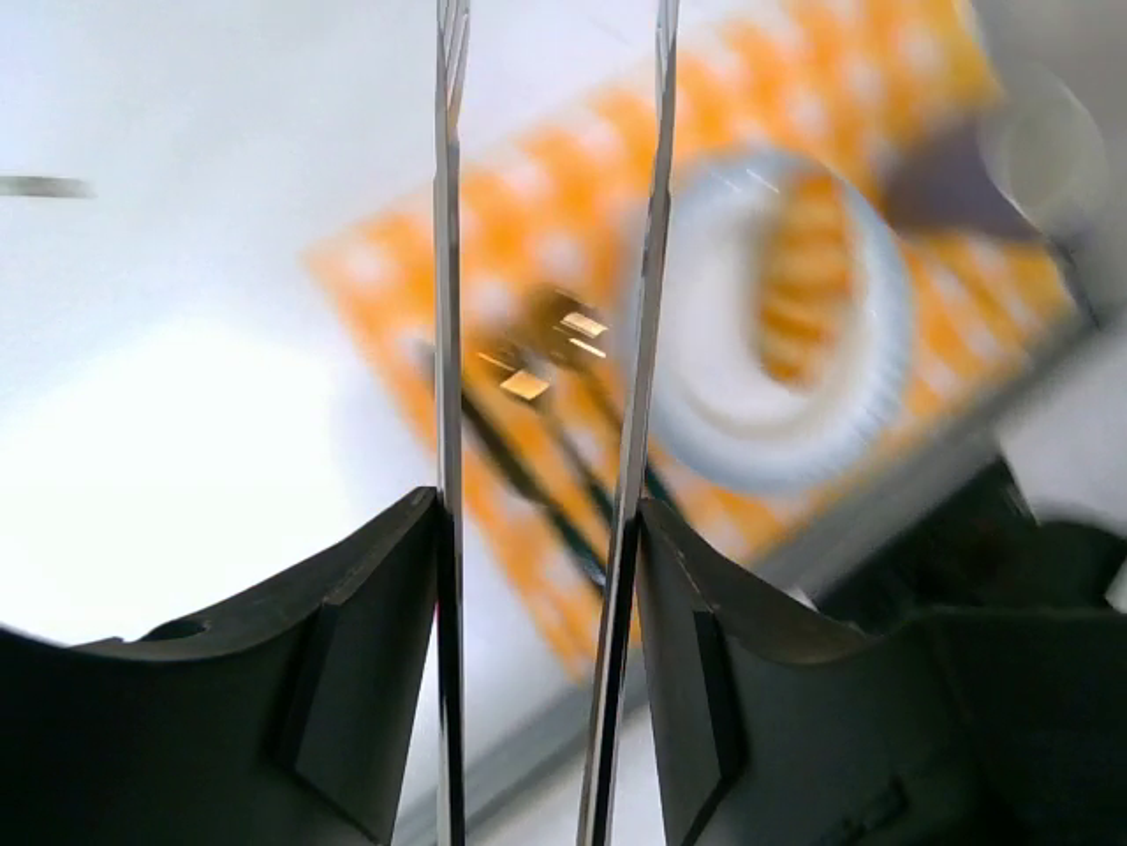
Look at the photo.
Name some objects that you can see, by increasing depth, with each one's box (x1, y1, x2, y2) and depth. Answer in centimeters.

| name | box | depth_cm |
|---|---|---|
| white plate | [618, 152, 914, 494] | 43.0 |
| orange checkered placemat | [308, 0, 1072, 677] | 45.3 |

